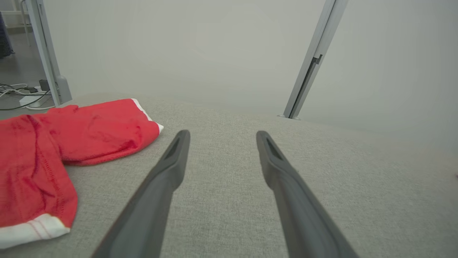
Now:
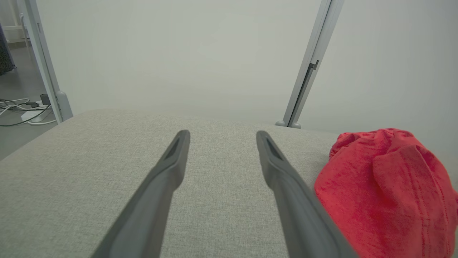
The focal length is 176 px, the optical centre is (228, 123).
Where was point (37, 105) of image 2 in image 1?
[36, 90]
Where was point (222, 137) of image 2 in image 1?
[225, 123]
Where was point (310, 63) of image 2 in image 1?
[313, 58]
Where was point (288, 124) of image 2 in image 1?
[288, 118]
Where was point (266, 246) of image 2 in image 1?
[269, 223]
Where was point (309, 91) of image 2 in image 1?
[311, 86]
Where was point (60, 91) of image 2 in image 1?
[60, 76]
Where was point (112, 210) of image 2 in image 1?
[117, 184]
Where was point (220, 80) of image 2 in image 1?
[222, 70]
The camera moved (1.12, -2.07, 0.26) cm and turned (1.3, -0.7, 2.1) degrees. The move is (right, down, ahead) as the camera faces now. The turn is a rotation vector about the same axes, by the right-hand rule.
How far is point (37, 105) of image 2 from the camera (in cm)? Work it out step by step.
Match in image 1: (36, 90)
Lens distortion: too large to triangulate
Depth by eye ≈ 101.8 cm
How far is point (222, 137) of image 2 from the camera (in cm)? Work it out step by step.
Match in image 1: (225, 123)
Lens distortion: small
Corrected for the turn = (225, 123) rotated by (-1.3, 0.7, -2.1) degrees = (227, 127)
Parallax in y = 127 - 137 = -10 px
Pixels from centre = 127 - 123 = 4 px
Depth = (focal length × move down - pixels from centre × move ahead) / parallax = (176 × (-2.07) - 4 × 0.26) / (-10) = (-364.32 - 1.04) / (-10) = -365.36 / (-10) = 36.5 cm
